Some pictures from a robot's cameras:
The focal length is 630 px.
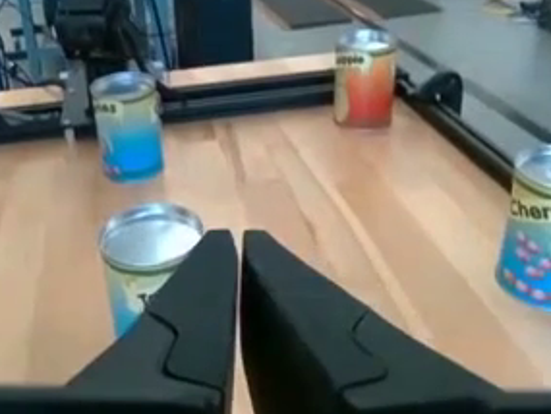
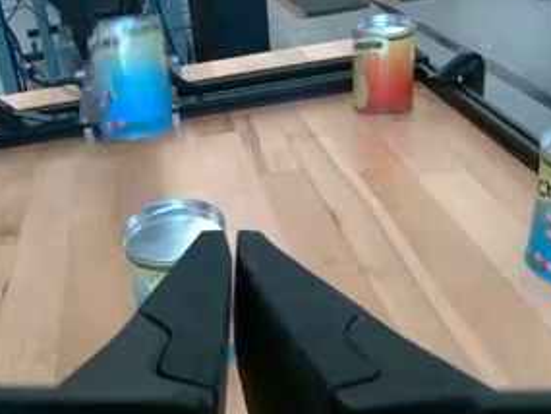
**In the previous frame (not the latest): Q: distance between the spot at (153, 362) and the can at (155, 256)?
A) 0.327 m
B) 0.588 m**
A

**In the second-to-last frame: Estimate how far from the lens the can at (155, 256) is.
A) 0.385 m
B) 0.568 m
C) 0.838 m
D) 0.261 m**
A

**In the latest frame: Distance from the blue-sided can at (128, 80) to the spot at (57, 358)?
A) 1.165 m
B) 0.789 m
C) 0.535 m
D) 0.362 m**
D

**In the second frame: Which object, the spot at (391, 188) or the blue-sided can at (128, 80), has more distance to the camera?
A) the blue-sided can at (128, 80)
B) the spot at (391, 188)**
A

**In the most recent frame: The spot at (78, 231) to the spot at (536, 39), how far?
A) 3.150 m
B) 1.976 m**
A

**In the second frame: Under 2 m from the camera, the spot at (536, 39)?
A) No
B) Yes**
A

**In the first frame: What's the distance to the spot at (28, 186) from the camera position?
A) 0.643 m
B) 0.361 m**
A

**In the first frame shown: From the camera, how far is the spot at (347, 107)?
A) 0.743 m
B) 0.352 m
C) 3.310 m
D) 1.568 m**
A

